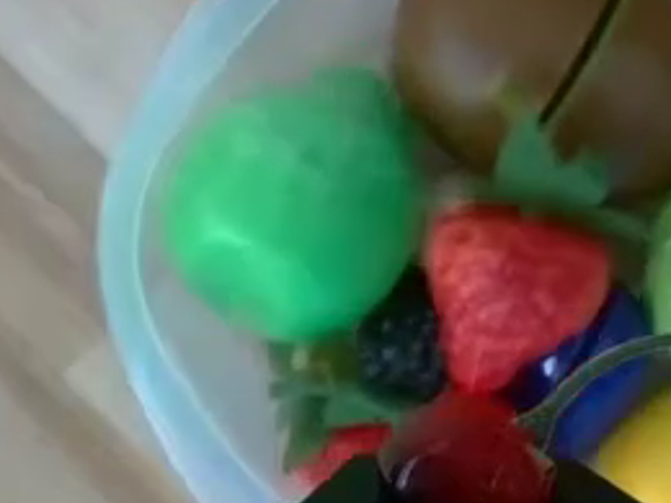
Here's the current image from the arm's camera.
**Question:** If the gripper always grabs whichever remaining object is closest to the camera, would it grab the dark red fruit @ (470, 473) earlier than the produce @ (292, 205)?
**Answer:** Yes

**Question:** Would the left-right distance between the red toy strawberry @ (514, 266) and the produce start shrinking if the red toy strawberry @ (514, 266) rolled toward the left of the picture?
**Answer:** Yes

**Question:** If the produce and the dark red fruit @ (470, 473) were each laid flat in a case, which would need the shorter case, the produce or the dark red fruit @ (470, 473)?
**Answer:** The dark red fruit

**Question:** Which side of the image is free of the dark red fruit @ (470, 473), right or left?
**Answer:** Left

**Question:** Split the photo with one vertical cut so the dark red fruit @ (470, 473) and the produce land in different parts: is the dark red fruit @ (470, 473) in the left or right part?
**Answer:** Right

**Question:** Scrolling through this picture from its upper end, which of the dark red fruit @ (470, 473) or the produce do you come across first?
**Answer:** The produce

